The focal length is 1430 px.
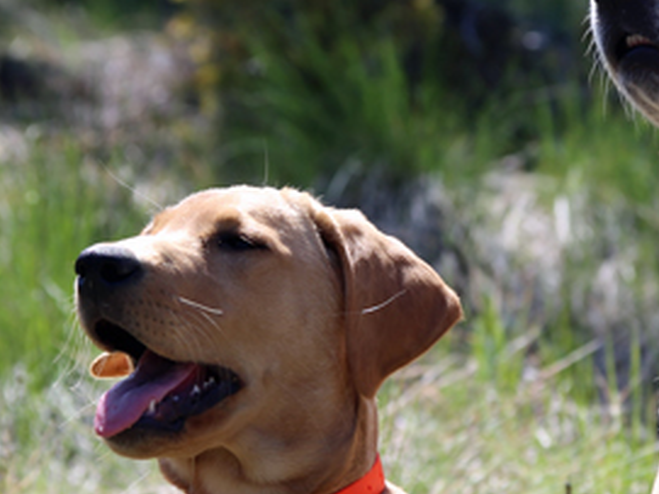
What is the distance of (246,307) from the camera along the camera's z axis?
281 cm

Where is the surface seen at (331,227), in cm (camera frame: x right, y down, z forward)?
(1, -4, 298)

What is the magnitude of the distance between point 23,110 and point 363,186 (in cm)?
219

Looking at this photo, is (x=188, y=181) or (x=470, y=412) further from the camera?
(x=188, y=181)

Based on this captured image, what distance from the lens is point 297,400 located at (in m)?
2.83

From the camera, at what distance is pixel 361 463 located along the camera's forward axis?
9.58 feet

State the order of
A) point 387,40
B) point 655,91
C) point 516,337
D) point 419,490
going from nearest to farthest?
1. point 655,91
2. point 419,490
3. point 516,337
4. point 387,40

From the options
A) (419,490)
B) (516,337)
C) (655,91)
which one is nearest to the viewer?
(655,91)

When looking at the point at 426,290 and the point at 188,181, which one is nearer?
the point at 426,290

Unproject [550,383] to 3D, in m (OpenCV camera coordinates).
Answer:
(0.74, 0.46, 4.72)

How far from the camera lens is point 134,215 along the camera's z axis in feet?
18.3

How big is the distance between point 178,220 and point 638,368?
204cm

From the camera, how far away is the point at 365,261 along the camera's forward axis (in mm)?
2919

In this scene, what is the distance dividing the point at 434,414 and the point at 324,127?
2.00 m

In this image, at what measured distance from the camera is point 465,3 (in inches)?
281

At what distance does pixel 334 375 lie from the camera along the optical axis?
9.42 feet

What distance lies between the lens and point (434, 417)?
4564 mm

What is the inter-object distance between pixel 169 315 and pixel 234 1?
4.35 metres

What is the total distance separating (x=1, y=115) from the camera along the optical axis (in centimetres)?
747

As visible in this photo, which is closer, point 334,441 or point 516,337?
point 334,441

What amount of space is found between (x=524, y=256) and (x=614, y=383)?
112cm

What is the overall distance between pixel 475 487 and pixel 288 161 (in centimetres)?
245

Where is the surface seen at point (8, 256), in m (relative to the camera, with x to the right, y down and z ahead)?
(-1.15, 0.04, 5.24)
